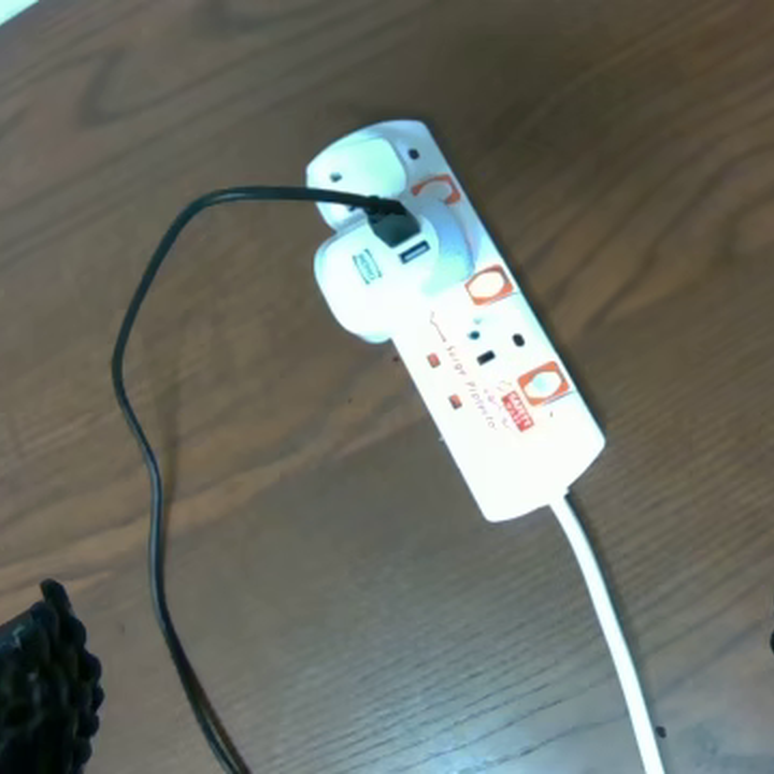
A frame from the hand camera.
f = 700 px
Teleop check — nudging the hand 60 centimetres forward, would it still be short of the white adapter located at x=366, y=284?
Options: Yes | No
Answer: No
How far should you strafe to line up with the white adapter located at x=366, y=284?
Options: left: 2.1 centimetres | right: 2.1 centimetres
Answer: left: 2.1 centimetres
